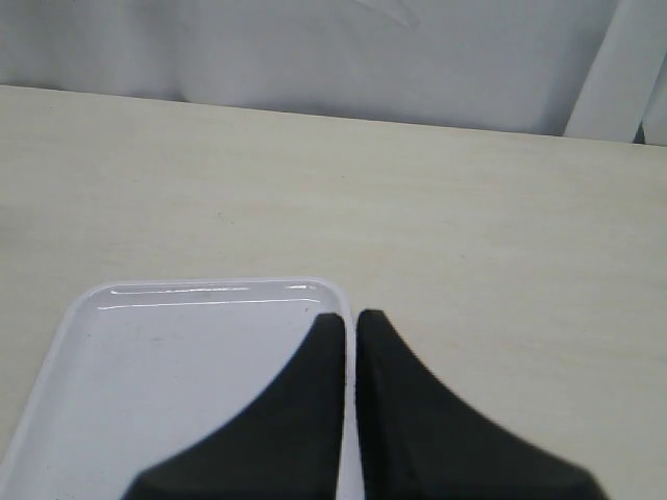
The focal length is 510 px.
How distant is the tray located at 189,355 from pixel 193,288?

roughly 5.9 cm

How far does the tray located at 189,355 lie from the point of view of this shot?

roughly 35.0 cm

From where the camera stands, is pixel 193,288 or pixel 380,240 closer?

pixel 193,288

Hey, which is nearer the camera, pixel 272,439 or pixel 148,138?

pixel 272,439

